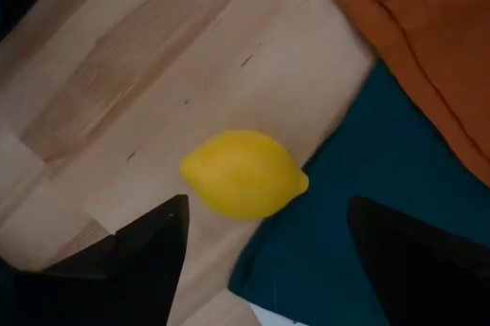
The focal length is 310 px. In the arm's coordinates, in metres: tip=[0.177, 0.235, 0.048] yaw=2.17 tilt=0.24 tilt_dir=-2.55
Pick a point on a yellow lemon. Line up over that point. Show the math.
Yellow lemon: pixel (245, 174)
Where the gripper would land: (263, 190)
Gap right in the image ≈ -0.009 m
Gap up in the image ≈ 0.008 m
Image right, in the arm's axes = (cos(yaw), sin(yaw)) = (cos(2.17), sin(2.17)) = (-0.564, 0.826)
Image up, in the arm's axes = (-sin(yaw), cos(yaw)) = (-0.826, -0.564)
Move = gap right · image right + gap up · image up = -0.009 · (-0.564, 0.826) + 0.008 · (-0.826, -0.564) = (-0.002, -0.012) m
Target = tip + move = (0.177, 0.235) + (-0.002, -0.012) = (0.175, 0.223) m
Length of the move = √((-0.002)² + (-0.012)²) = 0.012 m
Already lined up (within 0.02 m)? 0.012 < 0.02, so yes
